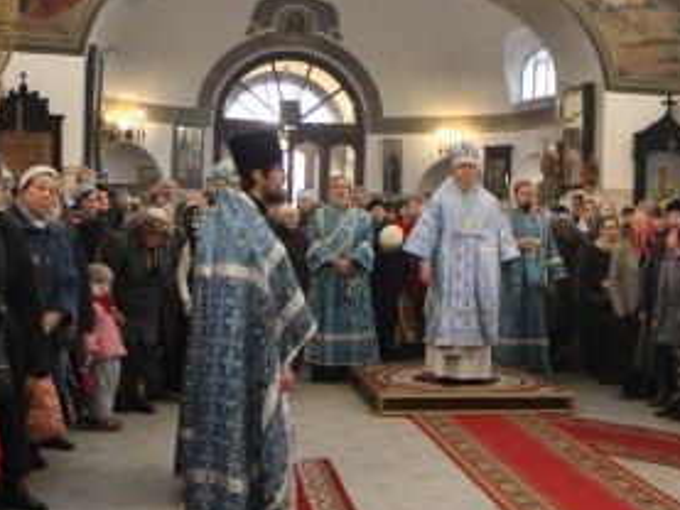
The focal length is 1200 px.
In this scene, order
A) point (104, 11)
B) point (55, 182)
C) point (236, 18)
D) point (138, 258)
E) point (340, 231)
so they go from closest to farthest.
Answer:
point (55, 182)
point (138, 258)
point (340, 231)
point (104, 11)
point (236, 18)

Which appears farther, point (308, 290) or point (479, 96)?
point (479, 96)

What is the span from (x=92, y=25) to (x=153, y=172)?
9211mm

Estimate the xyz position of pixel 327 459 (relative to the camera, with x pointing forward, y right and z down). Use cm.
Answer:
(742, -7, 125)

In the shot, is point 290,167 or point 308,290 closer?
point 308,290

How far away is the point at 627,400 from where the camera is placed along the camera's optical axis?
10.1 m

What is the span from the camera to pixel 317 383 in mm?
10925

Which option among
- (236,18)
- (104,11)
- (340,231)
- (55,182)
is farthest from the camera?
(236,18)

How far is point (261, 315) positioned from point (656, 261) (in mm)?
5404

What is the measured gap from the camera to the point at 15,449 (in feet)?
17.0

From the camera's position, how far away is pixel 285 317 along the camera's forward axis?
5.14 metres

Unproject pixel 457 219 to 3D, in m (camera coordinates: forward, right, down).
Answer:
(9.73, 0.95, -0.29)

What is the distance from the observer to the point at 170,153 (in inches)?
1002

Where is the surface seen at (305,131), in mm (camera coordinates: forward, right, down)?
(26858, -740, -2739)

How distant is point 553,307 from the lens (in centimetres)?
1197

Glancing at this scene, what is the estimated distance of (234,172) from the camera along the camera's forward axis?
526 cm

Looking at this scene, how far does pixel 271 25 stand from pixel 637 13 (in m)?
10.9

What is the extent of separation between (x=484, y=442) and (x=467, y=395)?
126 centimetres

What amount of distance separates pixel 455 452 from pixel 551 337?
4705 mm

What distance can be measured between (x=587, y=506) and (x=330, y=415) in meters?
3.20

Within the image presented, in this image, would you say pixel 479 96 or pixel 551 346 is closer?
pixel 551 346

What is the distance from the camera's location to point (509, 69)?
25.7 meters

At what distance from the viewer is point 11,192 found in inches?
351
